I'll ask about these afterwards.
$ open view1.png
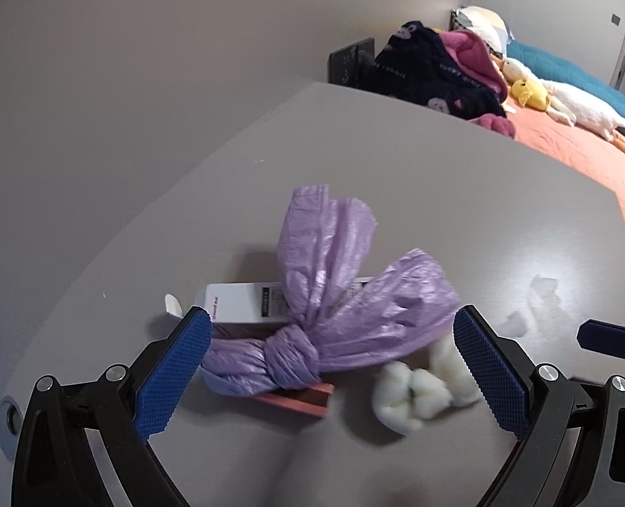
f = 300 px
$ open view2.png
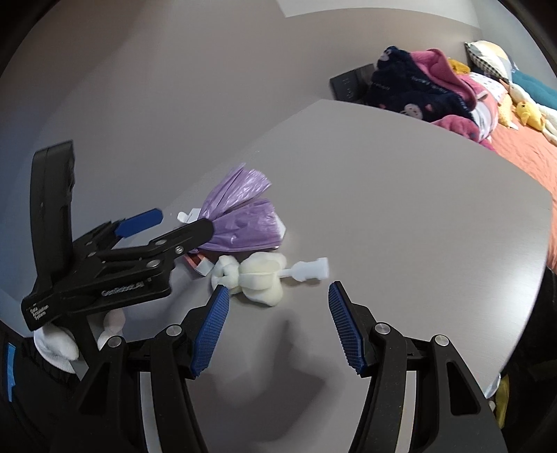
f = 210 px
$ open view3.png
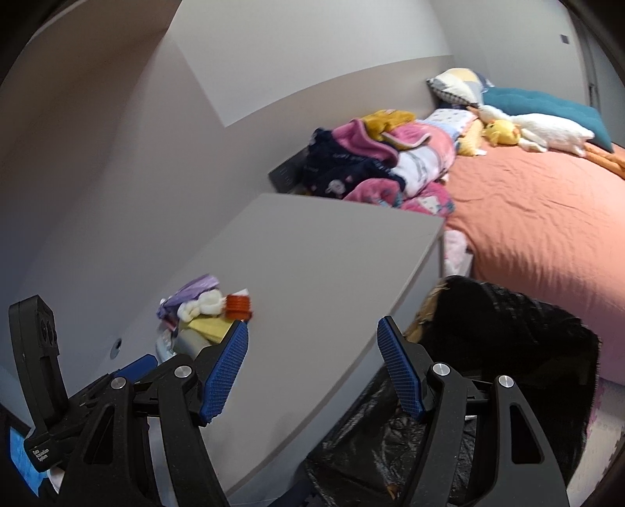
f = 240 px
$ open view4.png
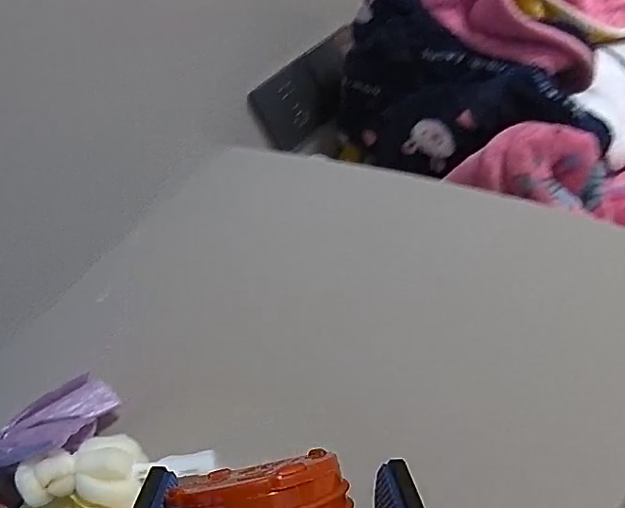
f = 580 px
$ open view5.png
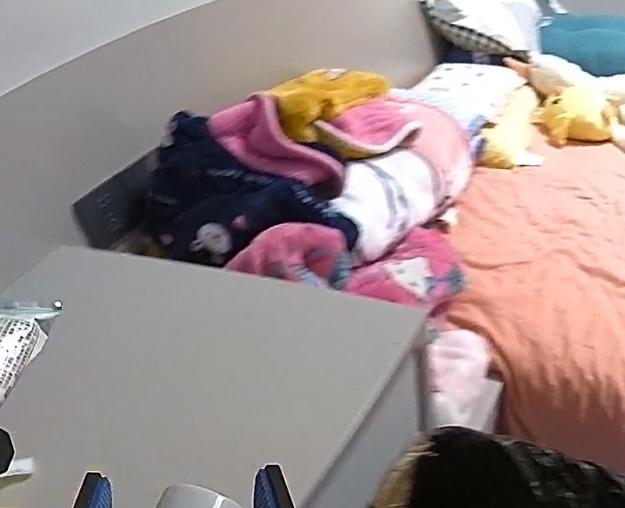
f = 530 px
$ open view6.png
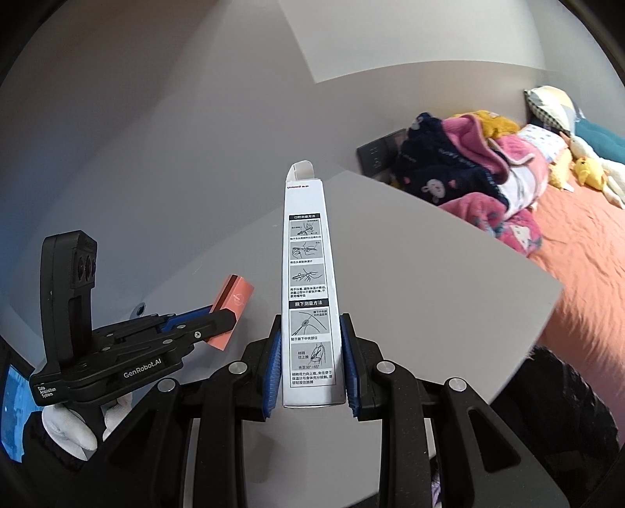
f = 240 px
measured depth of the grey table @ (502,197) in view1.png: 24.4 cm
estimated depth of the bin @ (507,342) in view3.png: 28.8 cm
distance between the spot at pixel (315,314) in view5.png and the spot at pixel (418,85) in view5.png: 125.7 cm
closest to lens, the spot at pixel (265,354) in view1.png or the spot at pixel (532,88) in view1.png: The spot at pixel (265,354) in view1.png
